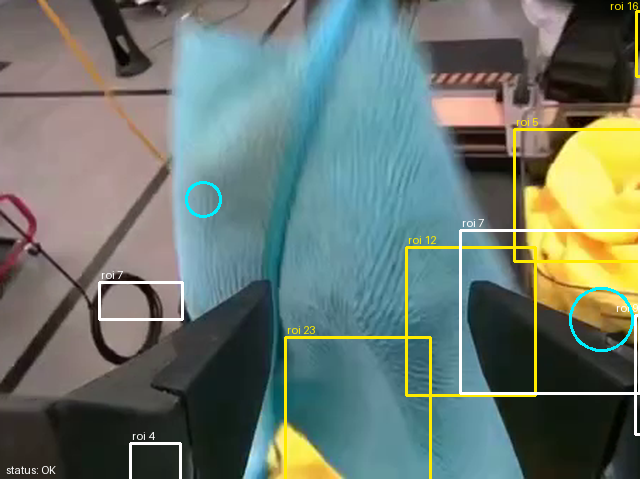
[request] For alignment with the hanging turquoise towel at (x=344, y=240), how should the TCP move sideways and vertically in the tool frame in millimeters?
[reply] left: 7mm, then up: 9mm
